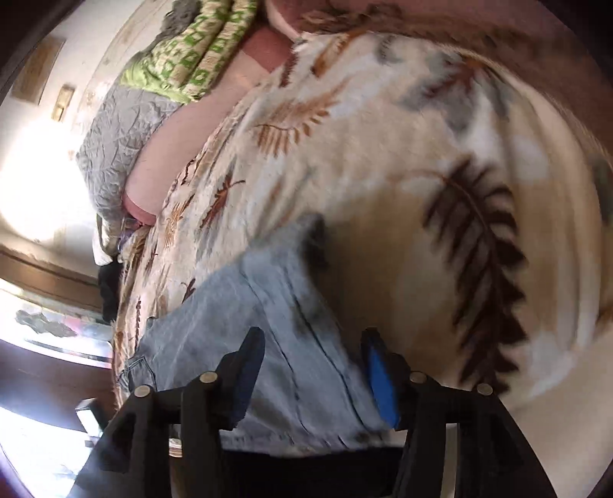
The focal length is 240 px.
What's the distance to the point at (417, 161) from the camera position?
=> 0.143 meters
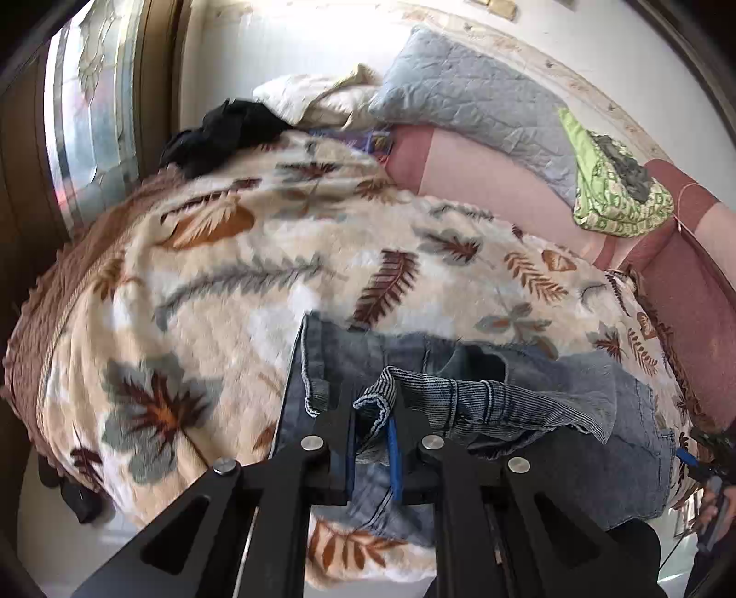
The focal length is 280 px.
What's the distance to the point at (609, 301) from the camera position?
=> 0.528 meters
